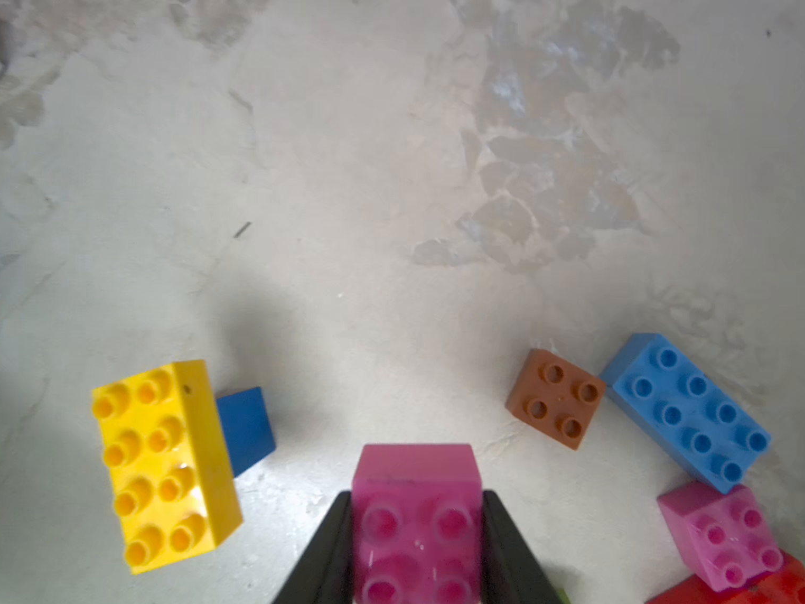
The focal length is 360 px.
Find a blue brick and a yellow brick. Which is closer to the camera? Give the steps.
Blue brick: at (683, 410), depth ≈ 15.4 cm
Yellow brick: at (165, 447), depth ≈ 12.5 cm
Compare the depths: 12.5 < 15.4
Closer to the camera: yellow brick
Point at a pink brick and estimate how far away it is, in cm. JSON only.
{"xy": [725, 542], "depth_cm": 15.1}
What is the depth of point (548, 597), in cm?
6.2
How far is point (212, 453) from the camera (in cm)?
13.7
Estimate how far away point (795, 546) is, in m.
0.170
